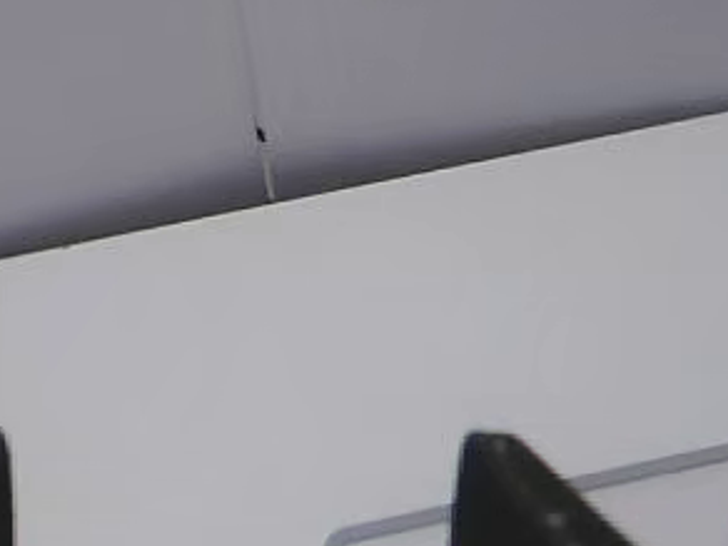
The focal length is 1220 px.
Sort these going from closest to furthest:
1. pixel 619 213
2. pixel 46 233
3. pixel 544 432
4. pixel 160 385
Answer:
pixel 544 432
pixel 160 385
pixel 619 213
pixel 46 233

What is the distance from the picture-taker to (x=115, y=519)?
0.543 meters

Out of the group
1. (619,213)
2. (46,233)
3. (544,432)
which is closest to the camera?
(544,432)

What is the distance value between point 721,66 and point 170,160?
0.309 metres

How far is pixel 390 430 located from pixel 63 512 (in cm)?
15.2

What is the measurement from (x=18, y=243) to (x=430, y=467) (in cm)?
28.8

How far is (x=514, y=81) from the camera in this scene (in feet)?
2.242

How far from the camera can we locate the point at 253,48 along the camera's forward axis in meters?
0.637

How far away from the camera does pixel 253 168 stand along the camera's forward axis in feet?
2.260

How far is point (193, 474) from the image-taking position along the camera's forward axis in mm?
555

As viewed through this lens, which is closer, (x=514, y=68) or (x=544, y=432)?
(x=544, y=432)

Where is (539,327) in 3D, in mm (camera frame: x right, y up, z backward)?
(82, -25, -594)

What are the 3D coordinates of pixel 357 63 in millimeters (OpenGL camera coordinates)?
(-3, 113, -656)

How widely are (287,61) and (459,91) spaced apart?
100 millimetres

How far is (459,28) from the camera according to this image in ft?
2.146

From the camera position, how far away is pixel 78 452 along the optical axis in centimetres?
57.1

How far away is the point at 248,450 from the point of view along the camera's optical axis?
1.844 feet

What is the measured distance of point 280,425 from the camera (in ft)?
1.870

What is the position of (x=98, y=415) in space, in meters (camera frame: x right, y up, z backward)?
(-0.128, -0.069, -0.586)

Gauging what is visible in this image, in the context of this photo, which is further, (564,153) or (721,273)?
(564,153)

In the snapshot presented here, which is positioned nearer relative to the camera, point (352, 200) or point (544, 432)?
point (544, 432)

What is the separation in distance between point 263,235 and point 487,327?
0.451ft

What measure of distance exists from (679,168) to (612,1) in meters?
0.094
